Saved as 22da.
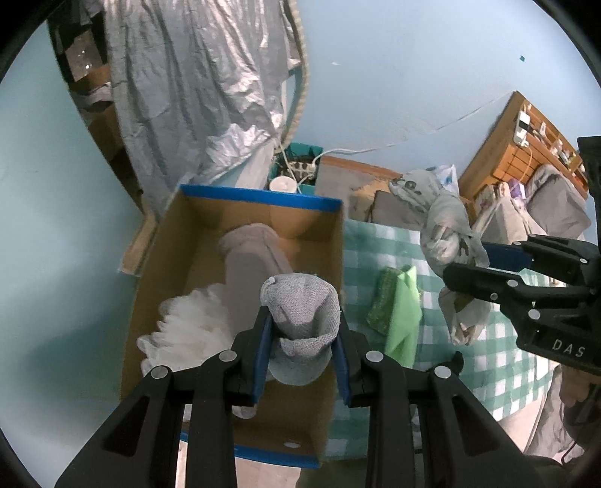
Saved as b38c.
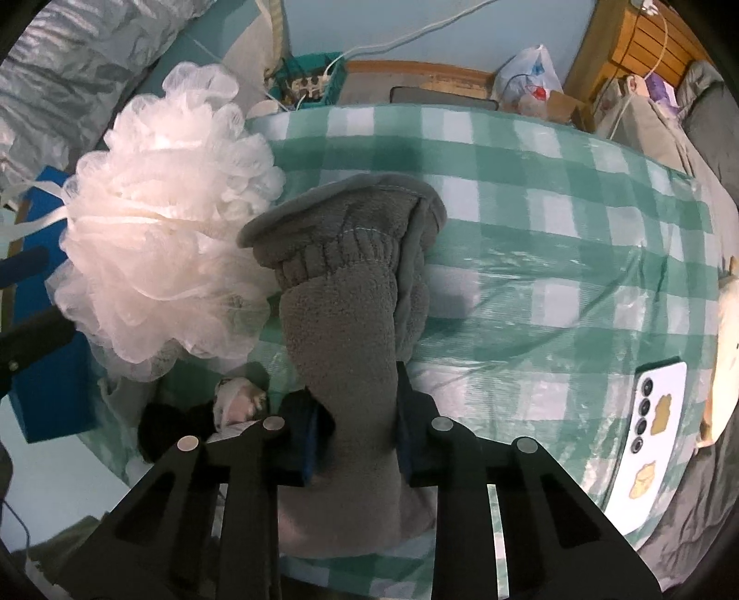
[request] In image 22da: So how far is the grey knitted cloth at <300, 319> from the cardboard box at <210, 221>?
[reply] ~297 mm.
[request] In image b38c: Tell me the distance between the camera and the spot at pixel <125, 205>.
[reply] ~89 mm.
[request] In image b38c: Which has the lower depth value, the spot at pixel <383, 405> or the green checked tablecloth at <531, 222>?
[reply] The spot at pixel <383, 405>.
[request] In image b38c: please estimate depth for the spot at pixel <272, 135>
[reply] ~191 mm.
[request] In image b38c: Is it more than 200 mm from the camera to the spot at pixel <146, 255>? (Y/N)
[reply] N.
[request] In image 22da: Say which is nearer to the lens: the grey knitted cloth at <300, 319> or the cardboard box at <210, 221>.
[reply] The grey knitted cloth.
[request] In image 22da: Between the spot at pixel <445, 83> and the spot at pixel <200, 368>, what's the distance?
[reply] ~1324 mm.
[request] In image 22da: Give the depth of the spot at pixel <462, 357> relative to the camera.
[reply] ~279 mm.
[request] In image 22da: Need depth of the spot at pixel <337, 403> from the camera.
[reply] ~268 mm.
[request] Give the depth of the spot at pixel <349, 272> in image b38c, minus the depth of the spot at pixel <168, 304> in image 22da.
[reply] -143 mm.
